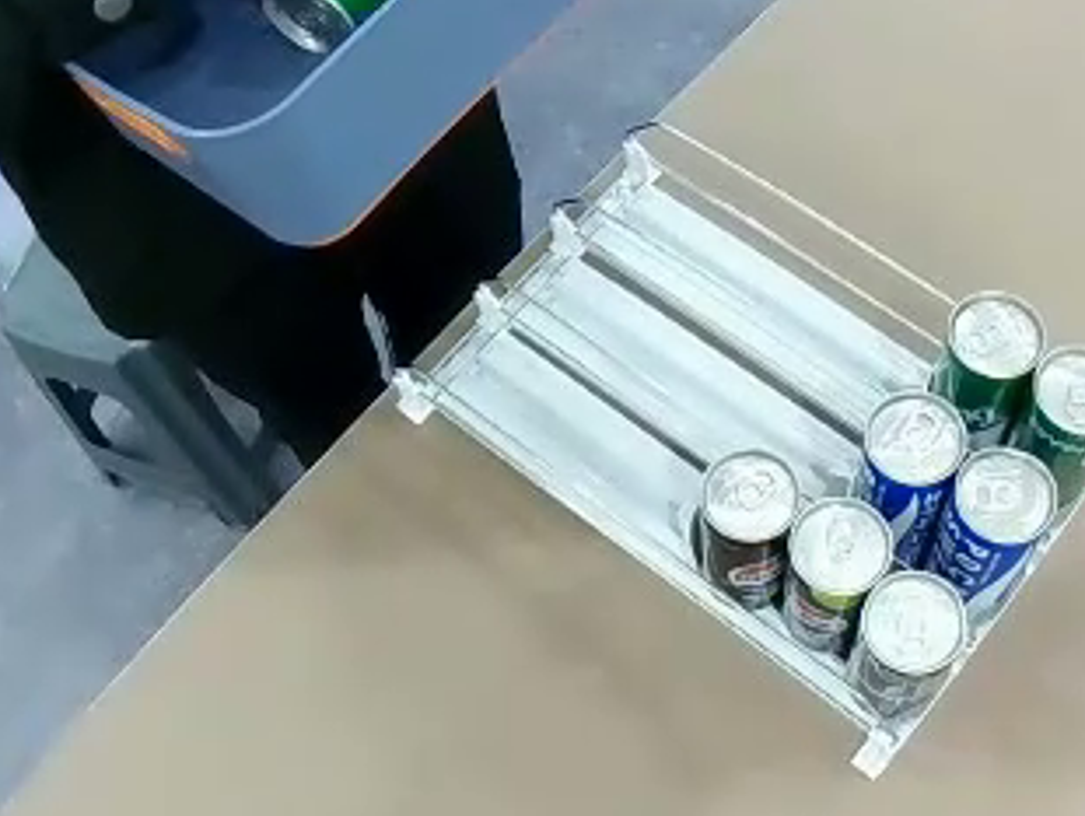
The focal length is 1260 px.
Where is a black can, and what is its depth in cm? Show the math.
Pixel: (747, 513)
Edge pixels: (697, 519), (786, 535)
Size in the image = √((786 - 697)² + (535 - 519)²) = 90 px
True size ≈ 4.5 cm
Depth = focal length × true size / size in the image = 1260 × 4.5 / 90 = 63.0 cm
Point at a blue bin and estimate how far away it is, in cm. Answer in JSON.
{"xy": [295, 138], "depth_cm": 48.9}
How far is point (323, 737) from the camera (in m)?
0.735
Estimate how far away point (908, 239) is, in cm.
80.5
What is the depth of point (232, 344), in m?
0.962
